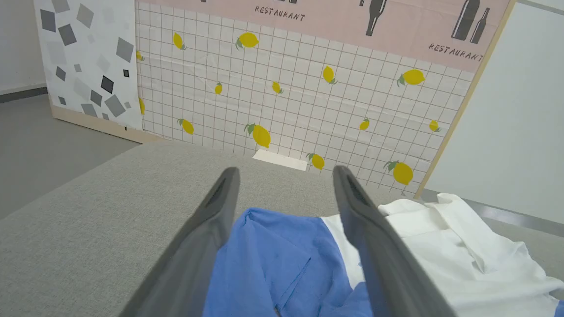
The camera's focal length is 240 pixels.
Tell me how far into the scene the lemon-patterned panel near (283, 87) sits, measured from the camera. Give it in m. 0.912
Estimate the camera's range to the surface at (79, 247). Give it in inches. 9.7
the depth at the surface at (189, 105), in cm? 101.5
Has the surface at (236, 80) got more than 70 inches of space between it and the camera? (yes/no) No
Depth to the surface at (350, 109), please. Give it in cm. 90.2
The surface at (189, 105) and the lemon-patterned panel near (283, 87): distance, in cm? 41.3
